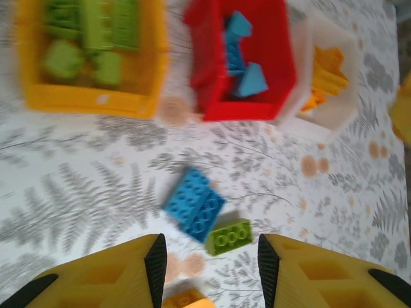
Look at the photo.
1. The loose blue lego located at (194, 205): left or right of the hand?
left
2. Robot self-check: advance 25 cm in gripper direction; still short of the loose blue lego located at (194, 205)?
nope
3. how much further does the gripper need to advance to be level with the green lego located at (228, 236)
I need it in cm.
about 17.3 cm
4. How much lateral travel brings the tool tip in line with the green lego located at (228, 236)? I need it in cm.
right: 2.5 cm
